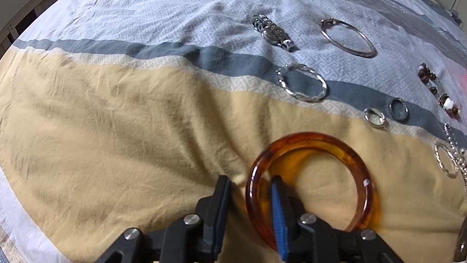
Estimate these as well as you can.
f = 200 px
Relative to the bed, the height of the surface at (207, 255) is 24 mm.
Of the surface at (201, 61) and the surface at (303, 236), the surface at (201, 61) is lower.
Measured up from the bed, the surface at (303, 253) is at 27 mm.
